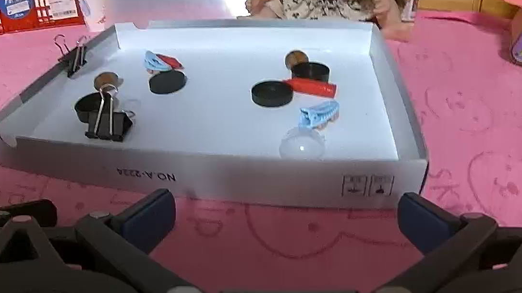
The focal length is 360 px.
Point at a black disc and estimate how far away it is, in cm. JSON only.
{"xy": [169, 81], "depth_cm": 30.8}
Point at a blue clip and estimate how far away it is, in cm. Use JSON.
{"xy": [316, 116], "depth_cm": 25.8}
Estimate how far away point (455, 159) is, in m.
0.227
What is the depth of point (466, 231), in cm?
7.8
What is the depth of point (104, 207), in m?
0.187
